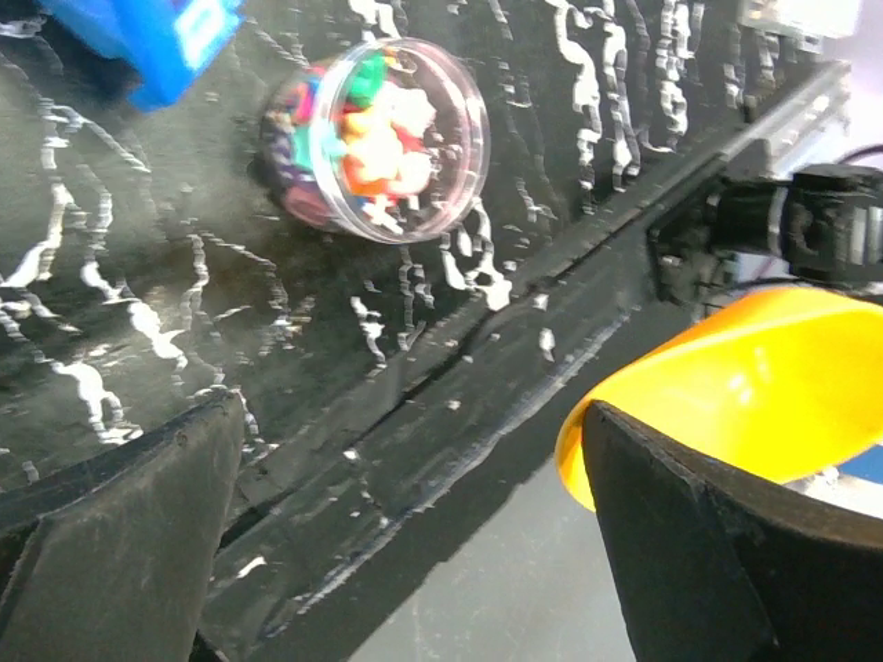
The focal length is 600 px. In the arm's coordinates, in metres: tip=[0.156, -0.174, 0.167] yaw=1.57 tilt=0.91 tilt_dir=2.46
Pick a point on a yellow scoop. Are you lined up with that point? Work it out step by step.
Yellow scoop: at (792, 379)
Going straight down, the gripper lands at: (198, 318)
Offset right in the image ~ 0.117 m
Offset up in the image ~ -0.004 m
Image right, in the arm's axes = (cos(yaw), sin(yaw)) = (cos(1.57), sin(1.57)) = (0.001, 1.000)
Image up, in the arm's axes = (-sin(yaw), cos(yaw)) = (-1.000, 0.001)
Move = offset right * image right + offset up * image up = 0.117 * (0.001, 1.000) + (-0.004) * (-1.000, 0.001) = (0.004, 0.117) m
Target = tip + move = (0.156, -0.174) + (0.004, 0.117) = (0.160, -0.057) m
Length of the move = sqrt(0.004**2 + 0.117**2) = 0.117 m
Lined up (within 0.02 m)? 0.117 >= 0.02, so no
